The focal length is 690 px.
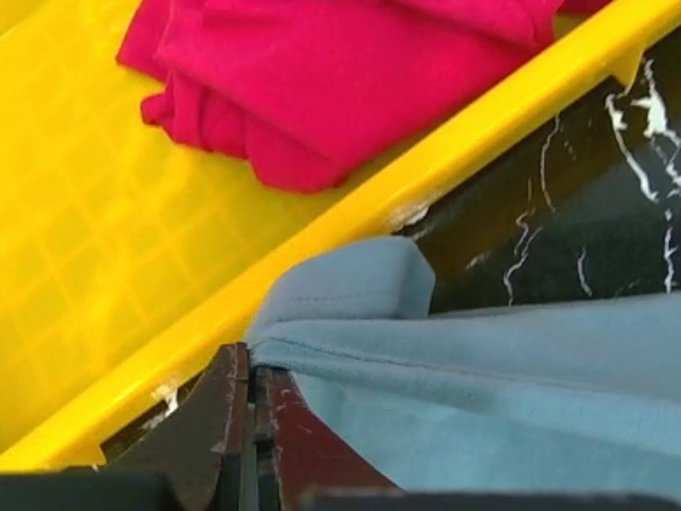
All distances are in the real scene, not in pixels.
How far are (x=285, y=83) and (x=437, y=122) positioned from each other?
55mm

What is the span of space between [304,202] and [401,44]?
0.264 feet

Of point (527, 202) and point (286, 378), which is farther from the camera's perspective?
point (527, 202)

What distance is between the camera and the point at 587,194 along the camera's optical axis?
264 mm

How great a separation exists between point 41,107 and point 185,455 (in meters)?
0.293

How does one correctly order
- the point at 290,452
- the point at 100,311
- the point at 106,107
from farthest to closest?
the point at 106,107, the point at 100,311, the point at 290,452

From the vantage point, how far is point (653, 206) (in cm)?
25.7

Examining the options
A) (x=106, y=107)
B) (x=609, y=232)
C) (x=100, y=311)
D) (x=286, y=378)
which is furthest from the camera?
(x=106, y=107)

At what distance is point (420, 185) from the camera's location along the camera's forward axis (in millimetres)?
215

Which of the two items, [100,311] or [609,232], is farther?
[100,311]

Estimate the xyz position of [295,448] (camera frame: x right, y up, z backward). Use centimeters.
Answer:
(-0.6, -2.6, -9.2)

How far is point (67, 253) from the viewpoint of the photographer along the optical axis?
12.02 inches

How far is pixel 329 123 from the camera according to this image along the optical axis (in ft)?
0.767

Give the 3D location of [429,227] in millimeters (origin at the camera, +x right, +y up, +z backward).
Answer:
(34, 11, -273)

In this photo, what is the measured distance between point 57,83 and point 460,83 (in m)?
0.208

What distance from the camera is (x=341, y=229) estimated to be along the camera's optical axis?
215 millimetres

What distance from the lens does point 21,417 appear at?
0.289 metres

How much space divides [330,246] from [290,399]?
105 millimetres

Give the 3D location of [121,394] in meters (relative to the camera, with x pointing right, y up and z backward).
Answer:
(-0.072, -0.046, -0.218)

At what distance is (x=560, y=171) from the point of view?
0.880 feet

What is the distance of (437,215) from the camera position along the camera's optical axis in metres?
0.274

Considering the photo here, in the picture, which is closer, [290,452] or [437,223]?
[290,452]

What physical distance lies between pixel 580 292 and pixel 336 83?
11.4 centimetres
